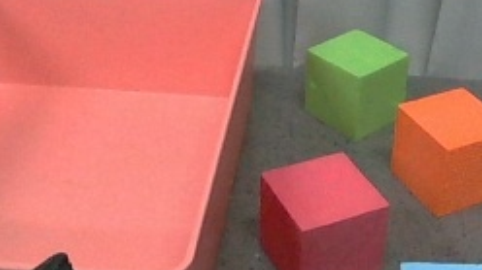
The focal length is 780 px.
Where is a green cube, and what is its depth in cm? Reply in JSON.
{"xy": [354, 72], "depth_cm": 61.2}
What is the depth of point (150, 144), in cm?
60.9
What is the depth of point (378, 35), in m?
0.720
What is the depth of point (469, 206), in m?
0.571
